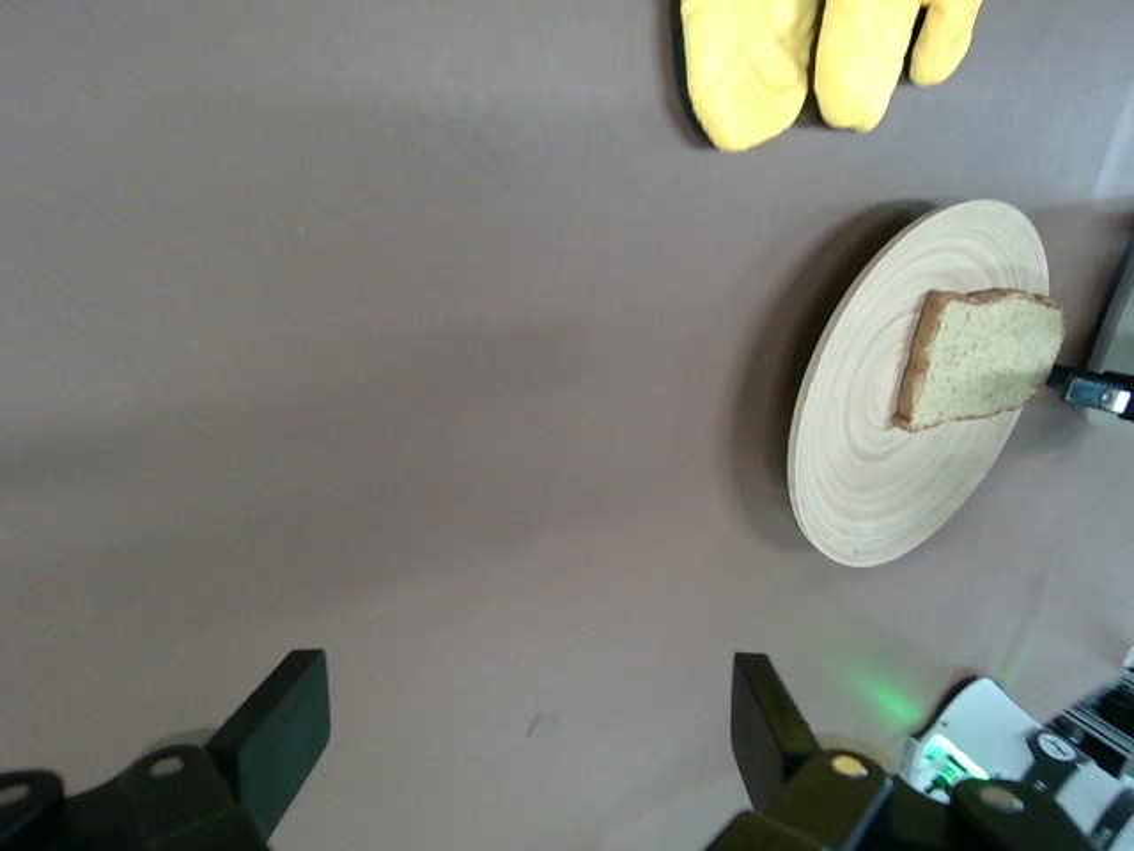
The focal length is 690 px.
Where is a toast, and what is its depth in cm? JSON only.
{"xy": [975, 355], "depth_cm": 54.6}
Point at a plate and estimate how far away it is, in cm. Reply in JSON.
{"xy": [869, 472], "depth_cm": 57.5}
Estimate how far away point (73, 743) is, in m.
0.336
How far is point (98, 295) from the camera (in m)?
0.274
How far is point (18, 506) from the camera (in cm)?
28.7
